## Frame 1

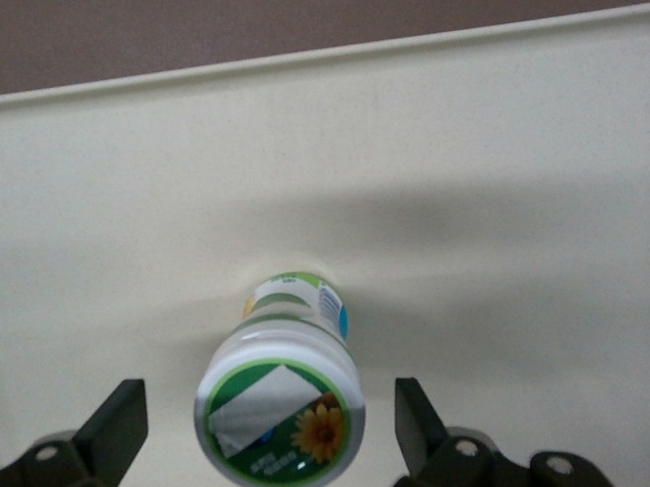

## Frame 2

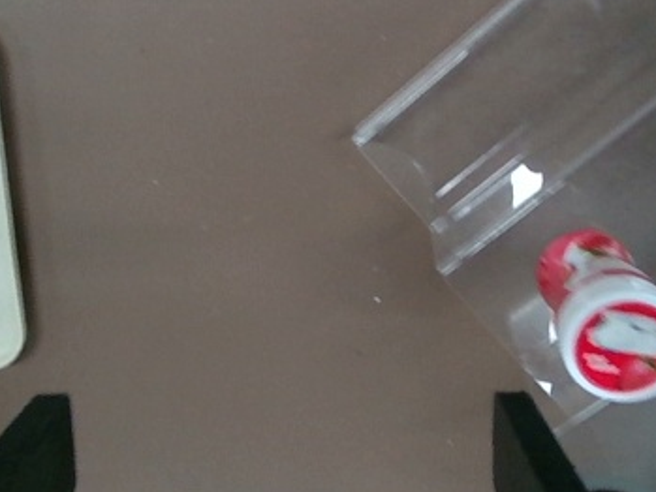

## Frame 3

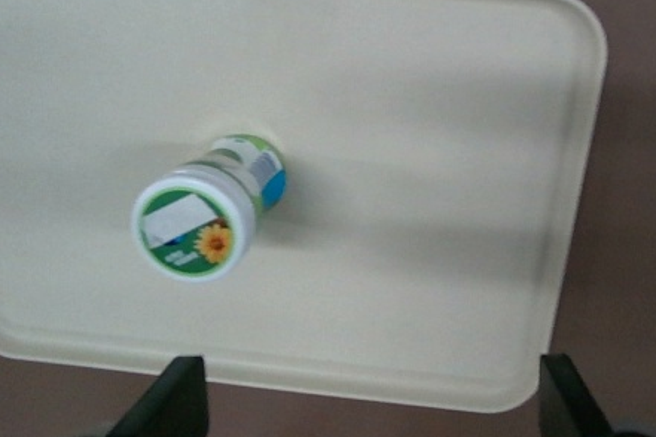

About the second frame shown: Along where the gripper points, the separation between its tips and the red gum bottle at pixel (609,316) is 6.2 inches.
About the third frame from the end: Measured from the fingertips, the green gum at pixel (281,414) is 1.3 inches away.
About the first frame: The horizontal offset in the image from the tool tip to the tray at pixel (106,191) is 3.4 inches to the left.
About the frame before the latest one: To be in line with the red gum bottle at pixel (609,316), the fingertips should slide 5.1 inches to the right.
